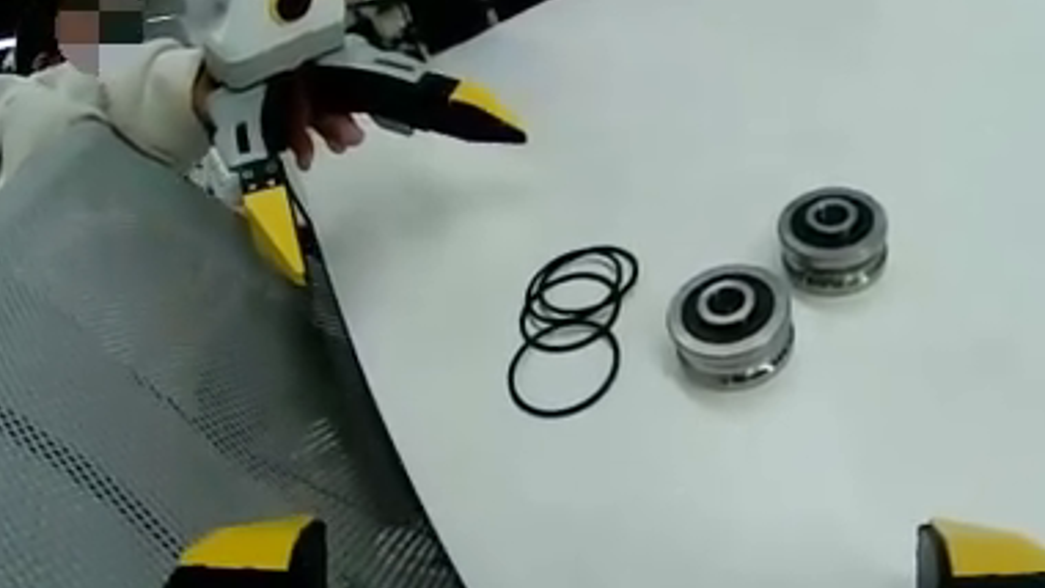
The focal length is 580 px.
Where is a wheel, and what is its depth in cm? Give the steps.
Position in the image: (730, 322)
Edge pixels: (666, 324), (790, 324)
Apparent span = 790 - 666 = 124 px
Real span ≈ 4.0 cm
Depth = focal length × real span / apparent span = 580 × 4.0 / 124 = 18.7 cm
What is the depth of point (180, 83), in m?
0.263
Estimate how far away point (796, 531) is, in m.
0.141
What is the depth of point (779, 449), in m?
0.162
